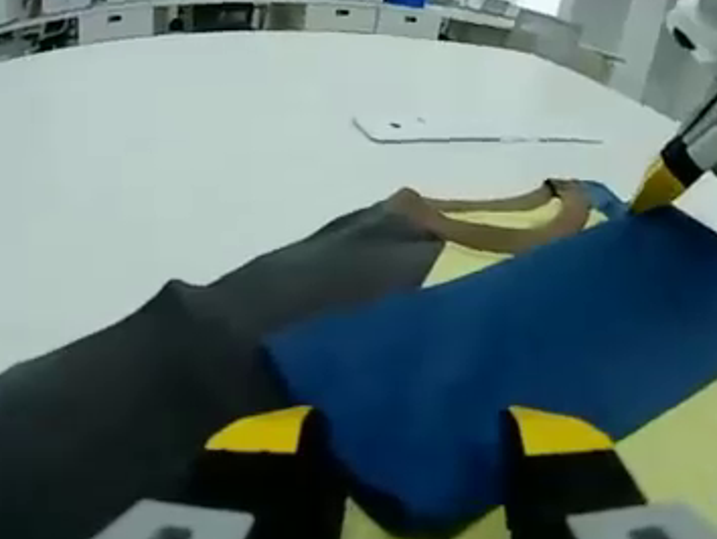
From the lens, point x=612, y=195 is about 277 mm away.
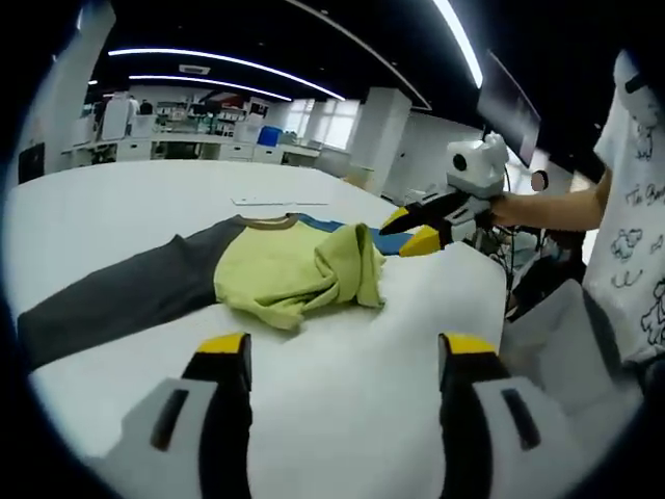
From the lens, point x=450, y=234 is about 240 mm away.
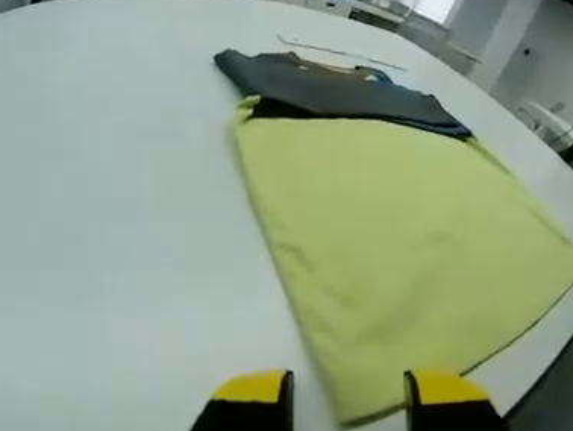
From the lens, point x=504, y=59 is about 3363 mm away.
